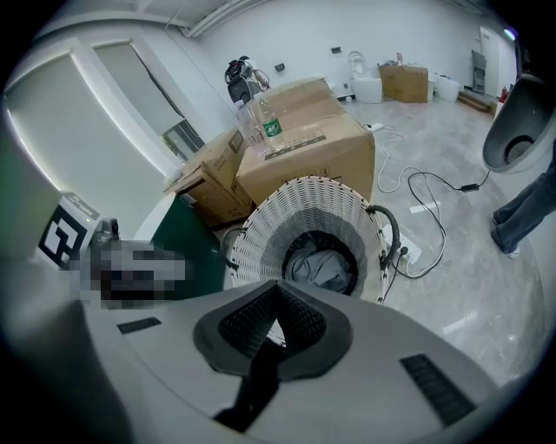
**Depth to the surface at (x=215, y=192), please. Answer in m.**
approximately 0.738 meters

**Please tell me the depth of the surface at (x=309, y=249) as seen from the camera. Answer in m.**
approximately 0.586 meters

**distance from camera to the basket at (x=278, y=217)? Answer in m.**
approximately 0.476 meters

